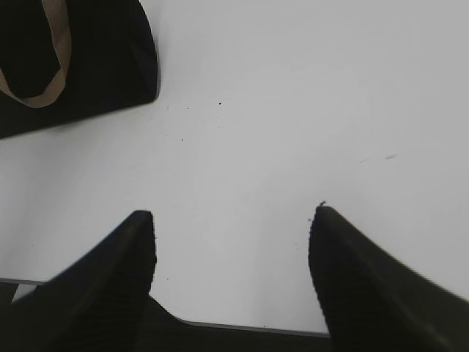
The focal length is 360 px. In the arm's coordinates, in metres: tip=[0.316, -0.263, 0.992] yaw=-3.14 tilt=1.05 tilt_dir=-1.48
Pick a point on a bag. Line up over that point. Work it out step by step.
Bag: at (102, 66)
Going straight down, the gripper lands at: (268, 344)
Error right in the picture ≈ -0.181 m
Error up in the picture ≈ 0.309 m
Picture right, in the arm's axes = (cos(yaw), sin(yaw)) = (cos(-3.14), sin(-3.14)) = (-1.000, -0.002)
Picture up, in the arm's axes = (-sin(yaw), cos(yaw)) = (0.002, -1.000)
Move = error right × picture right + error up × picture up = -0.181 × (-1.000, -0.002) + 0.309 × (0.002, -1.000) = (0.182, -0.309) m
Goal = tip + move = (0.316, -0.263) + (0.182, -0.309) = (0.498, -0.572) m
Distance to move = √(0.182² + (-0.309)²) = 0.359 m
Lined up to begin with (within 0.02 m)? 0.359 ≥ 0.02, so no
